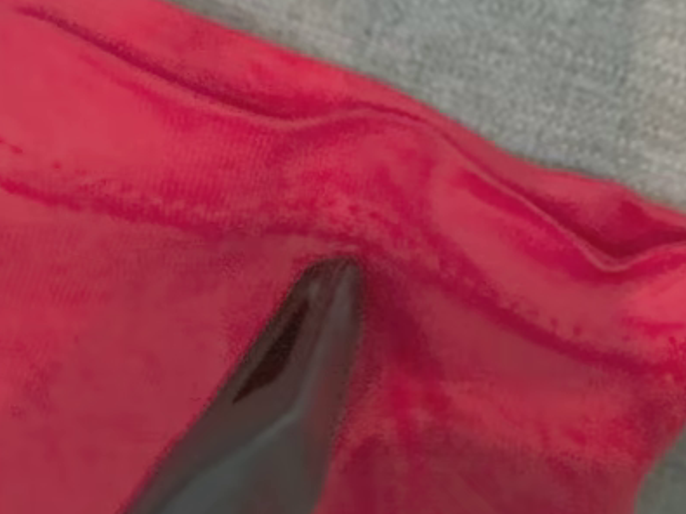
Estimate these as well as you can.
Could you estimate how far point (150, 320) is from the camera, in inches? Number only. 4.6
Which is nearer to us in this shot, point (348, 186) or point (296, 377)? point (296, 377)
Please report the distance between the lens and point (405, 419). Measure in inches. Number only. 4.3
What is the distance between the camera and point (605, 231), in inches? Number only. 4.1
distance camera point (586, 273)
Measure in inches. Number only. 4.0
How far back from the lens is point (683, 85), in inches? Number only. 4.2
